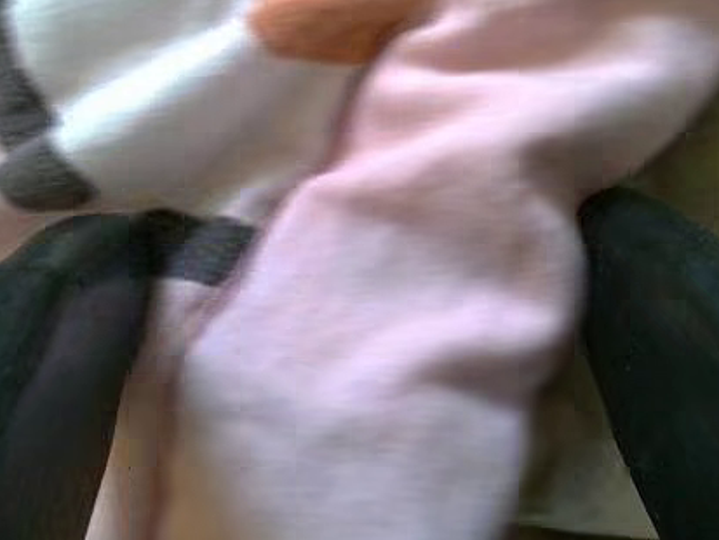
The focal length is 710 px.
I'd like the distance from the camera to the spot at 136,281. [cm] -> It's roughly 9.4 centimetres from the lens.
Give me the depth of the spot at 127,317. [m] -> Maybe 0.092 metres.
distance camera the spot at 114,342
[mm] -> I'd estimate 87 millimetres.
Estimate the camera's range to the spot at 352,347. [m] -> The camera is 0.087 metres from the spot at 352,347.
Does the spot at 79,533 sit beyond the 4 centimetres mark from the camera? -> Yes
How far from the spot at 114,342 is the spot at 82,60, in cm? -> Estimated: 4.1 centimetres.
